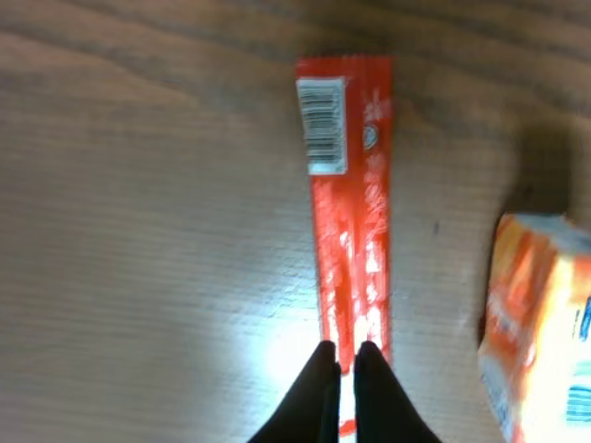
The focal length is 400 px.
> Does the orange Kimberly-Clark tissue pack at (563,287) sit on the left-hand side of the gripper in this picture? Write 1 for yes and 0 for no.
0
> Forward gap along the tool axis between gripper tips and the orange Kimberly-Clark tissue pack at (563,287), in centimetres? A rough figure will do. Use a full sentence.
In the pointing direction, the distance still to close between the jaws and the orange Kimberly-Clark tissue pack at (563,287) is 2 cm.
